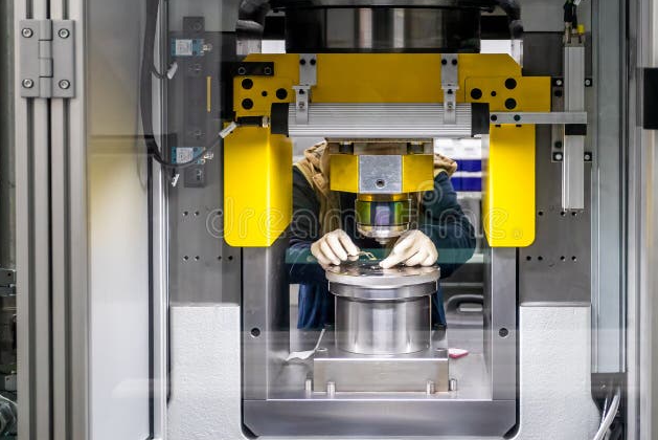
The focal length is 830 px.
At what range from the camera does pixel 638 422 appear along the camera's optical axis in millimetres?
1389

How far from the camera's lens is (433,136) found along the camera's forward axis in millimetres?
1608

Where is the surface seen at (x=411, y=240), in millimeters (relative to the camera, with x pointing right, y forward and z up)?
(167, 1661, -41)

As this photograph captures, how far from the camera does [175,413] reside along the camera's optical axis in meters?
1.60

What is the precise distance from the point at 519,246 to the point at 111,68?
87cm

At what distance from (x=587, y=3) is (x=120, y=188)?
96cm

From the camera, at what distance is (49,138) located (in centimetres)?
134

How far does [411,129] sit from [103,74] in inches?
22.7

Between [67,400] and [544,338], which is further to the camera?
[544,338]

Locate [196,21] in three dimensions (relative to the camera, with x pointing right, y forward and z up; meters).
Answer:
(-0.27, 1.66, 0.40)

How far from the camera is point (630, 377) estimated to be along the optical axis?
144 centimetres

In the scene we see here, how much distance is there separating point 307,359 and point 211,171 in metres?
0.43

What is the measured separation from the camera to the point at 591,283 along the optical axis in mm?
1604

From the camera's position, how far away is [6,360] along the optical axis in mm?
1497

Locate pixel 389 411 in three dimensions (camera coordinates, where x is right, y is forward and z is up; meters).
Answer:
(0.12, 1.63, -0.38)

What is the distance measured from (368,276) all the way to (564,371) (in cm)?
43

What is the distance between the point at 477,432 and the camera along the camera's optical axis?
1606mm

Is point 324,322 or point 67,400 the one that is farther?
point 324,322

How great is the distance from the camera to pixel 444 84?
5.38 ft

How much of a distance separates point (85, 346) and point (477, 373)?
764 mm
